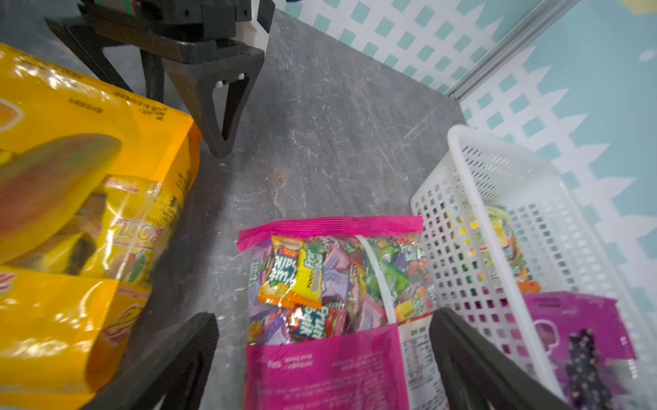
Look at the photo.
Robot, how far forward along the tool axis is the white basket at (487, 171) from your fingertips?
approximately 24.8 cm

How far left or right should I steer the arm to line up with the white basket?
right: 23.1 cm

